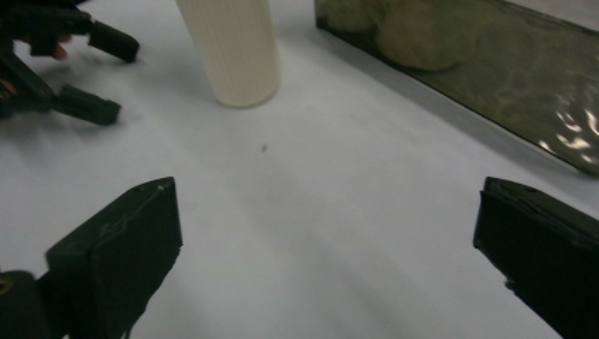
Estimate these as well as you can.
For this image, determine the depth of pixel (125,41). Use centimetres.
28.8 centimetres
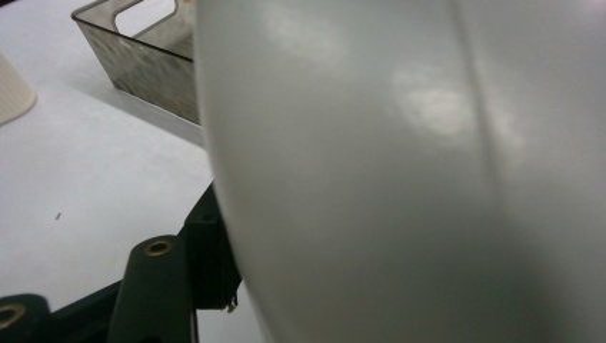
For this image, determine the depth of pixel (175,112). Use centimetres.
29.8 centimetres
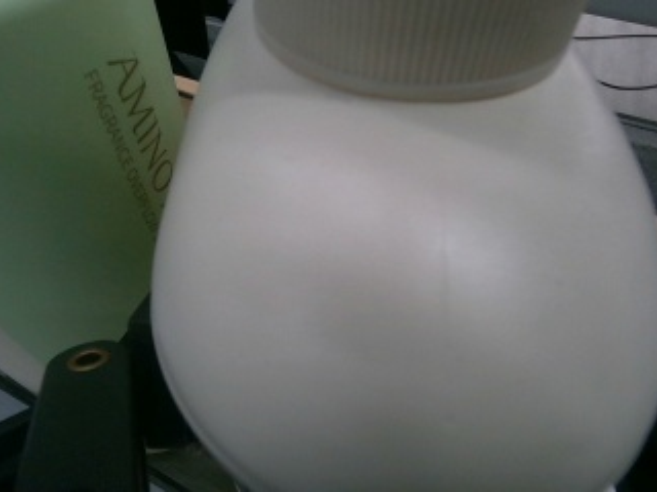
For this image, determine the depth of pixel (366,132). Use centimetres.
6.4 centimetres
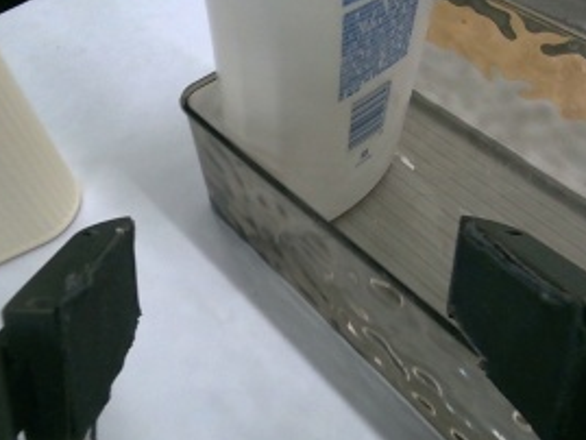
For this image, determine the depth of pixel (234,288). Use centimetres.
23.0 centimetres
